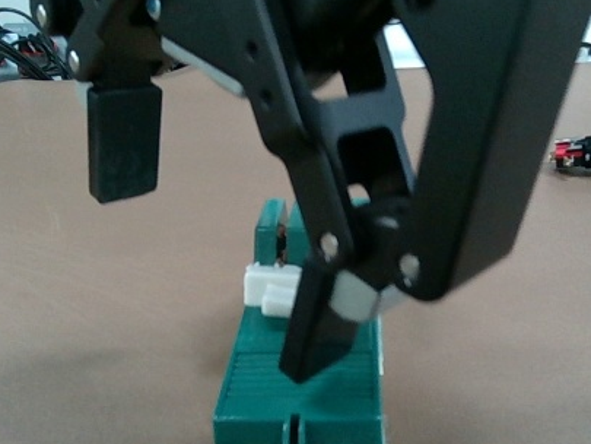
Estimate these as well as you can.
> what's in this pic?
A black robot gripper hangs over a green plastic part with a white piece on it, on a brown tabletop.
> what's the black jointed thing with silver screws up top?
a robot gripper
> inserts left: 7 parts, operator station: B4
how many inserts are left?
7 parts
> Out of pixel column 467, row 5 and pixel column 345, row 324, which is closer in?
pixel column 467, row 5
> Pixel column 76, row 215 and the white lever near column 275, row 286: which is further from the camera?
pixel column 76, row 215
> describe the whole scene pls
The view looks out past black gripper fingers at a brown tabletop with a ridged green plastic part carrying a white piece. A small red and black item sits at the right edge, and dark cables are bunched in the top left corner.
